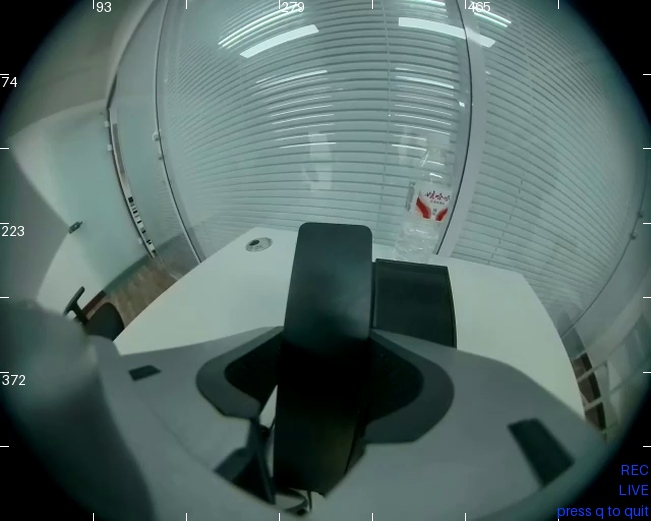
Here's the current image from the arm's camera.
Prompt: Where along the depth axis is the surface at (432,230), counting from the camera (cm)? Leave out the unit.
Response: 20.3

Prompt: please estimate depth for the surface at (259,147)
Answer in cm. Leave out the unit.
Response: 34.9

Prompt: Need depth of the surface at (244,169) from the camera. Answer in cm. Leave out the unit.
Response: 39.6

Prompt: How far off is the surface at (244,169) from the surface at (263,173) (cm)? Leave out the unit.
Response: 7.6

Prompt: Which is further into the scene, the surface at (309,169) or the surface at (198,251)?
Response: surface at (198,251)

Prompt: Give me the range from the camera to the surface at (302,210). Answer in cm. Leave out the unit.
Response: 42.1

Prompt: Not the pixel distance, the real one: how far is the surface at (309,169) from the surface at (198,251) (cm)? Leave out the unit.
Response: 83.6

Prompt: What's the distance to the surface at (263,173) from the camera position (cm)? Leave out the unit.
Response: 38.8

